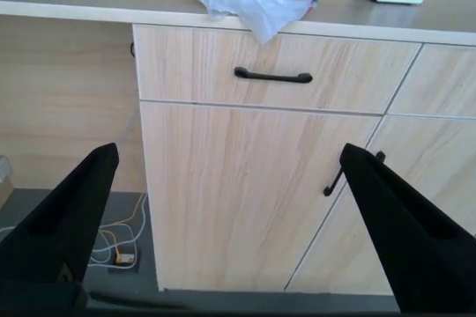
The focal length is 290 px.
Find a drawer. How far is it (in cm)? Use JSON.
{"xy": [188, 57], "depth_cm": 45.3}
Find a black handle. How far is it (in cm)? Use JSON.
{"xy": [303, 78], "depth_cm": 46.7}
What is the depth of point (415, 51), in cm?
45.4
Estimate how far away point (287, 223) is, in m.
0.751
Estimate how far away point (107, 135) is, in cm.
111.1
